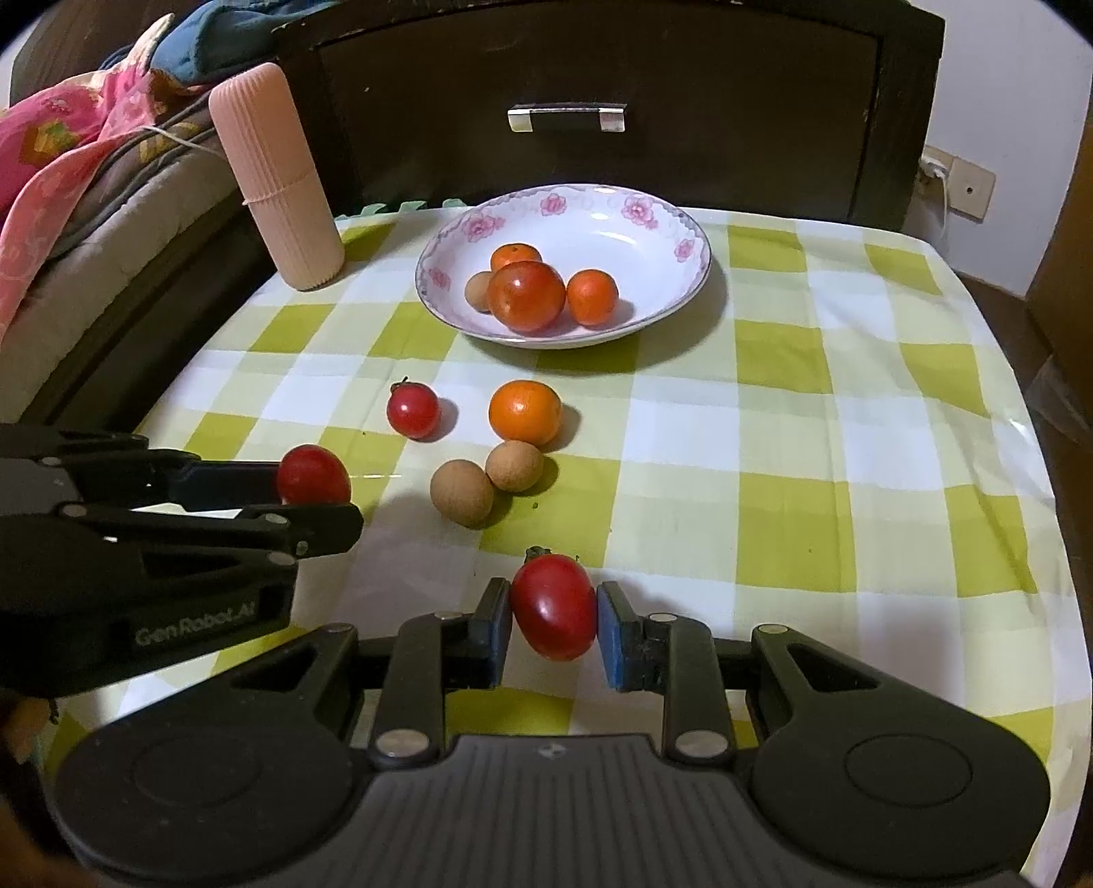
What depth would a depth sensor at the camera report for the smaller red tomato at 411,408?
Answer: Roughly 25.1 cm from the viewpoint.
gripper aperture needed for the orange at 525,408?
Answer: Best guess: 3.5 cm.
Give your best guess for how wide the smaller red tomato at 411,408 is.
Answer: 2.9 cm, roughly.
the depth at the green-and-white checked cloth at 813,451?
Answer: Somewhere near 23.0 cm.
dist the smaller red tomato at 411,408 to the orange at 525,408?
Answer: Roughly 6.2 cm in a straight line.
